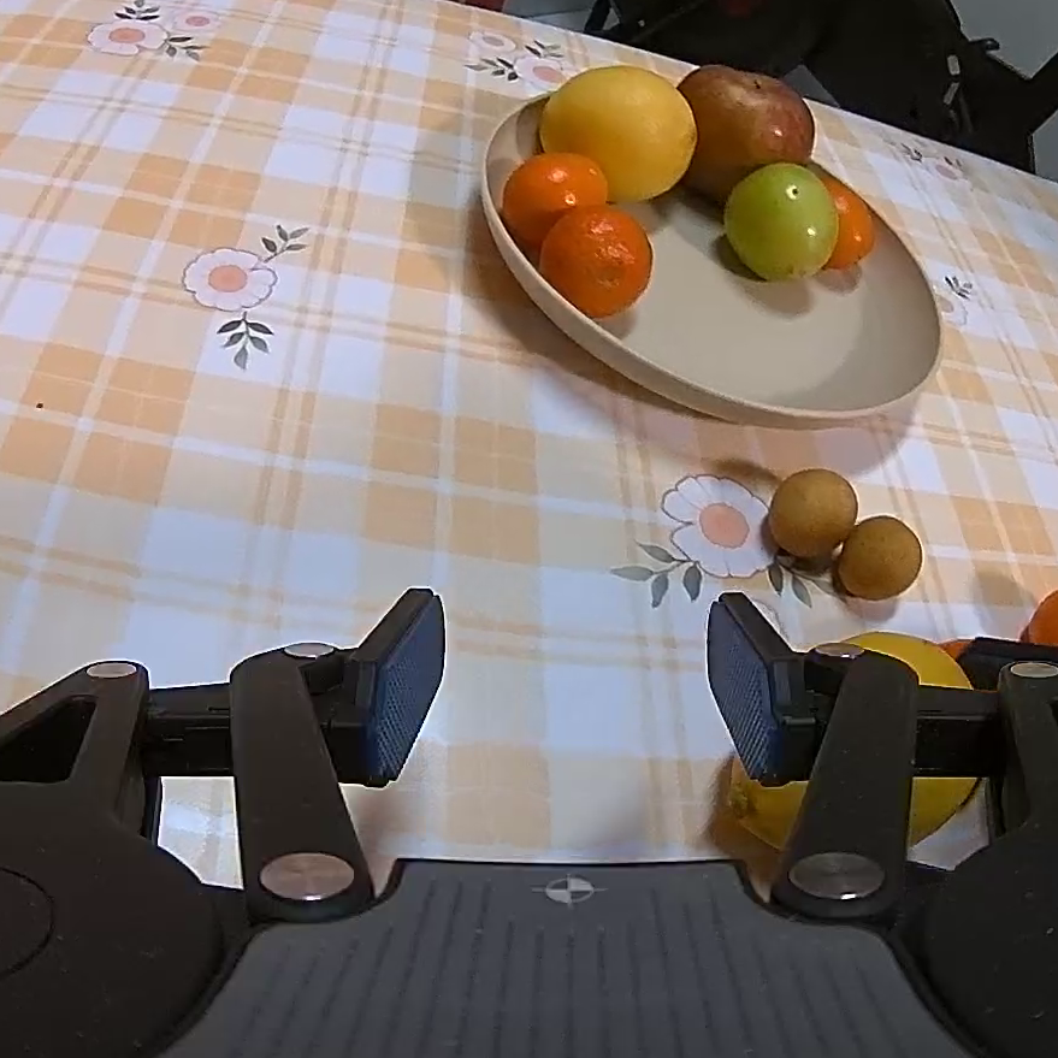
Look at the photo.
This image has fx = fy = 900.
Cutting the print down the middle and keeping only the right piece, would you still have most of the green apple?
yes
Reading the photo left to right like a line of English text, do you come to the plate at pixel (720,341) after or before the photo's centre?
after
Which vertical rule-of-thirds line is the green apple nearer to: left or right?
right
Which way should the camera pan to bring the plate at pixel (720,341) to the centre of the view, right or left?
right
